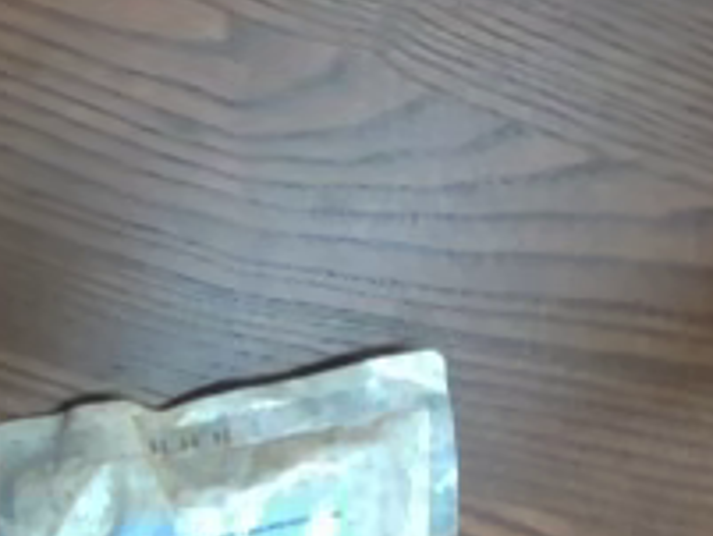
how far away is point (569, 168) from point (473, 406)
(in cm)
8.4
how far away is point (360, 353) from point (434, 321)
(in cm)
2.7
how far away is point (79, 65) from point (157, 165)
(in cm)
3.9
distance camera point (360, 353)
(in cm)
38.8
